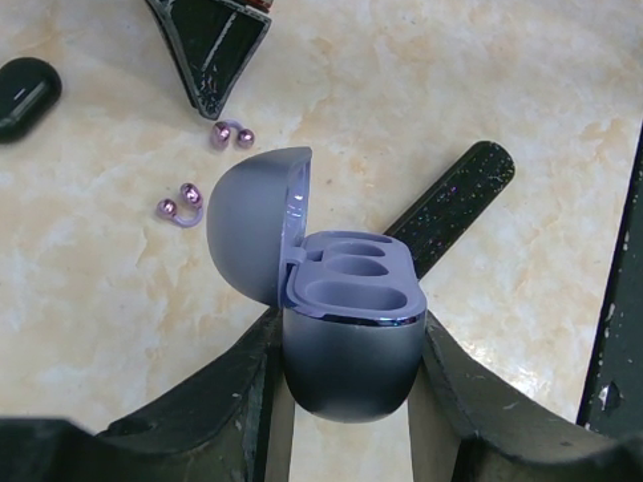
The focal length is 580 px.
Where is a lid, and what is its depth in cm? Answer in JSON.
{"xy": [259, 195], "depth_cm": 10.5}
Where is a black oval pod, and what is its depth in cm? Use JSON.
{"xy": [9, 102], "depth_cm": 36.4}
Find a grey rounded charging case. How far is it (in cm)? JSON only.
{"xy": [334, 275], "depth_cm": 11.1}
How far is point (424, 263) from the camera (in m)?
0.374
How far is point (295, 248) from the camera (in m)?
0.115
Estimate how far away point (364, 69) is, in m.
0.463
